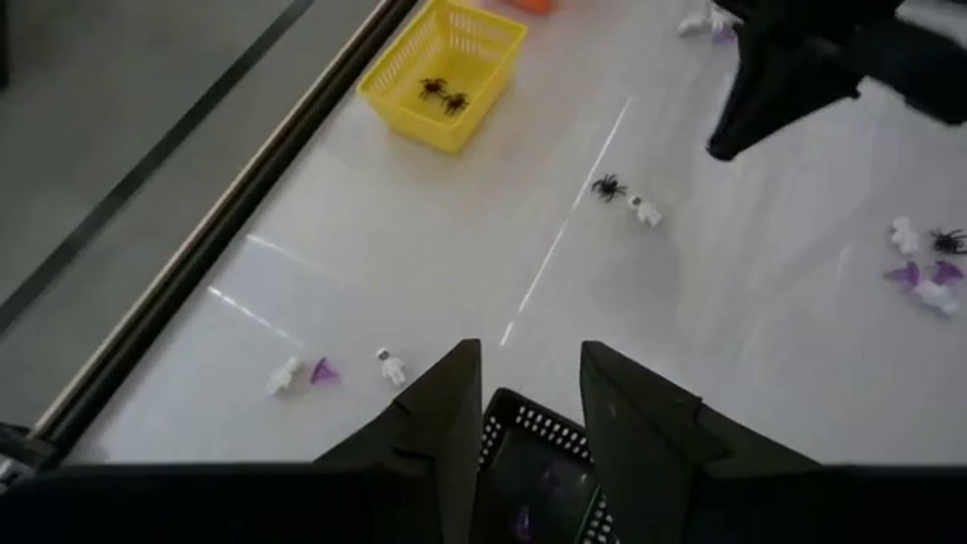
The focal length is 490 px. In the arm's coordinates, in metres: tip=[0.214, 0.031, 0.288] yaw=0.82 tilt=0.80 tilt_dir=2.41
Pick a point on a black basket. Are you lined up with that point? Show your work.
Black basket: at (541, 505)
Where the gripper would land if it went straight down: (509, 469)
Offset right in the image ≈ 0.023 m
Offset up in the image ≈ -0.025 m
Image right, in the arm's axes = (cos(yaw), sin(yaw)) = (cos(0.82), sin(0.82)) = (0.682, 0.731)
Image up, in the arm's axes = (-sin(yaw), cos(yaw)) = (-0.731, 0.682)
Move = offset right * image right + offset up * image up = 0.023 * (0.682, 0.731) + (-0.025) * (-0.731, 0.682) = (0.034, 0.000) m
Target = tip + move = (0.214, 0.031) + (0.034, 0.000) = (0.248, 0.031) m
Length of the move = sqrt(0.034^2 + 0.000^2) = 0.034 m
Lined up (within 0.02 m)? 0.034 >= 0.02, so no
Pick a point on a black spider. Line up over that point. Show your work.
Black spider: at (606, 186)
Where the gripper would land if it went straight down: (509, 469)
Offset right in the image ≈ 0.097 m
Offset up in the image ≈ 0.256 m
Image right, in the arm's axes = (cos(yaw), sin(yaw)) = (cos(0.82), sin(0.82)) = (0.682, 0.731)
Image up, in the arm's axes = (-sin(yaw), cos(yaw)) = (-0.731, 0.682)
Move = offset right * image right + offset up * image up = 0.097 * (0.682, 0.731) + 0.256 * (-0.731, 0.682) = (-0.121, 0.245) m
Target = tip + move = (0.214, 0.031) + (-0.121, 0.245) = (0.093, 0.276) m
Length of the move = sqrt((-0.121)^2 + 0.245^2) = 0.273 m
Lined up already (within 0.02 m)? 0.273 >= 0.02, so no
